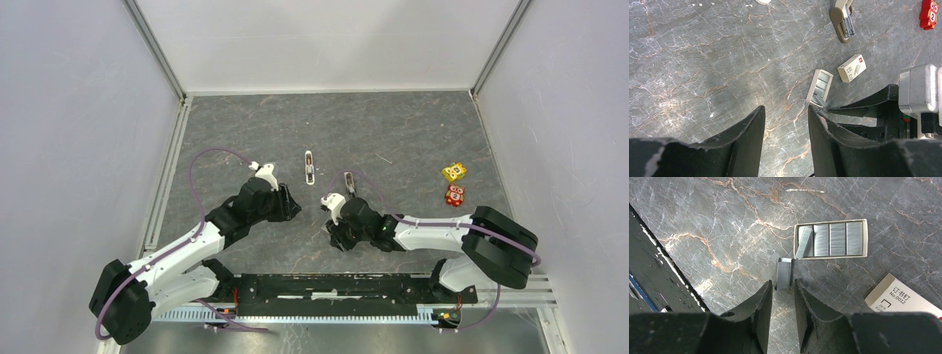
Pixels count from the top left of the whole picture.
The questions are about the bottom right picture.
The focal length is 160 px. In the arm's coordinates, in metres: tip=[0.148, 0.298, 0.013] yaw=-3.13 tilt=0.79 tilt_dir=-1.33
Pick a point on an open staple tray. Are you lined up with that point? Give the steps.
Open staple tray: pixel (830, 239)
Spot straight below the gripper: (783, 283)
Gap right in the picture: about 0.041 m
Gap up in the picture: about 0.041 m
Picture right, in the arm's axes = (cos(yaw), sin(yaw)) = (cos(-3.13), sin(-3.13)) = (-1.000, -0.012)
Picture up, in the arm's axes = (-sin(yaw), cos(yaw)) = (0.012, -1.000)
Move = gap right * picture right + gap up * picture up = 0.041 * (-1.000, -0.012) + 0.041 * (0.012, -1.000) = (-0.041, -0.041) m
Goal = tip + move = (0.148, 0.298) + (-0.041, -0.041) = (0.107, 0.257) m
Length of the move = sqrt((-0.041)^2 + (-0.041)^2) = 0.058 m
Lined up (within 0.02 m)? 0.058 >= 0.02, so no
